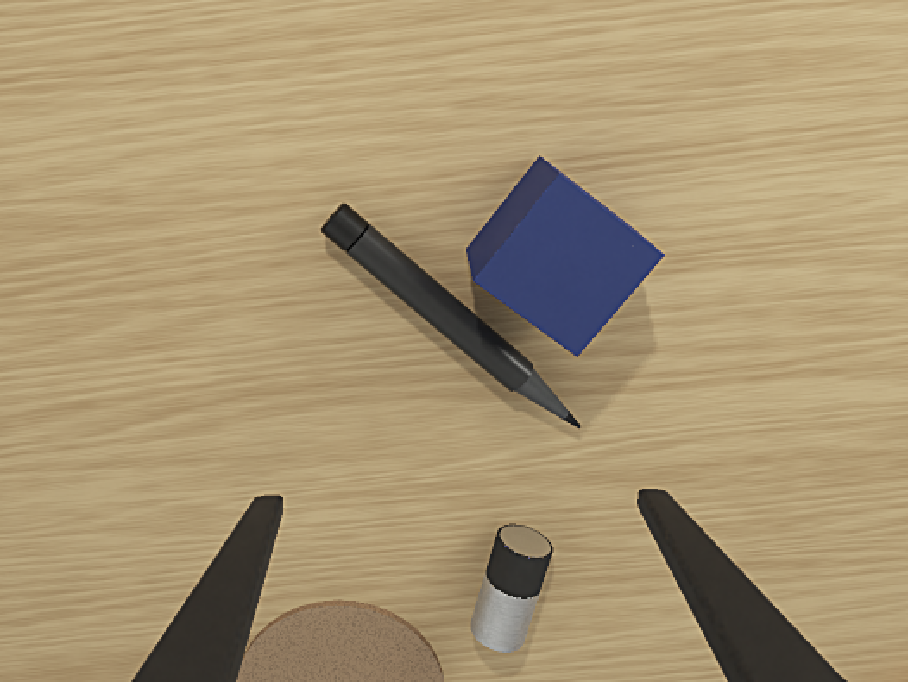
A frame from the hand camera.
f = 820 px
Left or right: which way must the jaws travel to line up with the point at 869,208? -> right
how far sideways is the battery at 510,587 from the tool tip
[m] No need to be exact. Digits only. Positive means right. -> 0.03
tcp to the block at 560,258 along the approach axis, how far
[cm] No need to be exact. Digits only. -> 13
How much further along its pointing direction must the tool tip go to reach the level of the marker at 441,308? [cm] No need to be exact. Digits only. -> 17
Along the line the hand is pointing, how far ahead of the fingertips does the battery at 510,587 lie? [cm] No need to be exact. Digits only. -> 16
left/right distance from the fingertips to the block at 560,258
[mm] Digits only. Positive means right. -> 44
